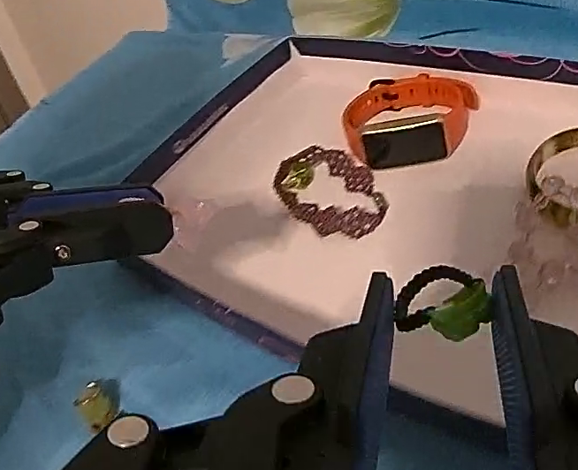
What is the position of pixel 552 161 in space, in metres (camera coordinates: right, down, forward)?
(0.122, -0.033, 0.229)

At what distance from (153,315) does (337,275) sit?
0.311ft

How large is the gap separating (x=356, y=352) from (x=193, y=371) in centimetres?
15.1

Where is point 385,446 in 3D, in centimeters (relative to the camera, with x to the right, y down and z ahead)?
(2.9, 7.4, 17.7)

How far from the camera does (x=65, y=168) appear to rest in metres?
0.391

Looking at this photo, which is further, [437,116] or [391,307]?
[437,116]

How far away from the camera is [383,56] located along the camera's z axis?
1.024 feet

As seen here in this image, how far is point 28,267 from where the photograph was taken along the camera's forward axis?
0.492 ft

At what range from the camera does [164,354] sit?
0.242 metres

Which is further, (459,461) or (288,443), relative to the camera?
(459,461)

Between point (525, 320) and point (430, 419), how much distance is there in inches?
3.29

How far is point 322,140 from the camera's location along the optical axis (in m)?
0.307

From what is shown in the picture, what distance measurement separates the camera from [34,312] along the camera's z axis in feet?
0.967

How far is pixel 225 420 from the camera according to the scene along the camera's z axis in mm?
80

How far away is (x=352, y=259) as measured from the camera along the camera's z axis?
23.9 centimetres

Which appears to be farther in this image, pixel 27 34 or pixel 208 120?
pixel 27 34

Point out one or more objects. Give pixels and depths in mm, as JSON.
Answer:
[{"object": "green stone", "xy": [459, 308], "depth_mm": 118}]

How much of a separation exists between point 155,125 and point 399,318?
0.305 meters
